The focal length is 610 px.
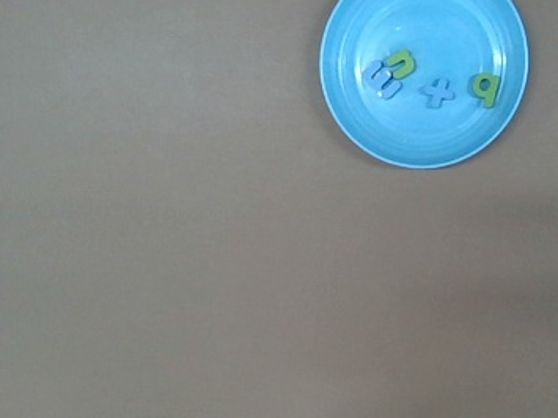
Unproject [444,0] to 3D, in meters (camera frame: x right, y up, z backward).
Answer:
(0.159, 0.201, -0.579)

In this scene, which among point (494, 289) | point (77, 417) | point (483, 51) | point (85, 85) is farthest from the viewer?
point (77, 417)

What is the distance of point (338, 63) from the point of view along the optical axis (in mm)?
600

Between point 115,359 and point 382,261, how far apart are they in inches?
12.47

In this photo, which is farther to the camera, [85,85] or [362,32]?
[85,85]

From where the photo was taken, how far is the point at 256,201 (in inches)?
25.49

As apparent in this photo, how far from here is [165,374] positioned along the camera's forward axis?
691 millimetres

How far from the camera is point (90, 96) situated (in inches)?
26.01

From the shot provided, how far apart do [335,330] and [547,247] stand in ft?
0.79

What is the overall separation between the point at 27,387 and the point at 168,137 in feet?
1.09

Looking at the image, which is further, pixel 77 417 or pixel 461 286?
pixel 77 417

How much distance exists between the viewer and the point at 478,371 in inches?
24.89

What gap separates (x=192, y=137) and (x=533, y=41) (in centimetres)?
35.7

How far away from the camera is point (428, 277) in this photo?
0.63m

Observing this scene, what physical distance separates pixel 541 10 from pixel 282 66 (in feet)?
0.86

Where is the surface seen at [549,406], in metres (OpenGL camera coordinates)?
(0.295, -0.216, -0.624)

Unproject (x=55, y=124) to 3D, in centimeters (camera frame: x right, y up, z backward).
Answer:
(-22.8, 8.6, -67.1)

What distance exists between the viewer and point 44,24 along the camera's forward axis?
658 millimetres

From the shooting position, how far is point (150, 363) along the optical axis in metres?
0.69

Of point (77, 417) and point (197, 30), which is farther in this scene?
point (77, 417)

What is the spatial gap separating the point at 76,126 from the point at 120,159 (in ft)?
0.18

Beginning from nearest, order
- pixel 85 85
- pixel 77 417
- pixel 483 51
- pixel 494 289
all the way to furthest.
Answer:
pixel 483 51, pixel 494 289, pixel 85 85, pixel 77 417

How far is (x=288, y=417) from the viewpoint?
2.215 ft
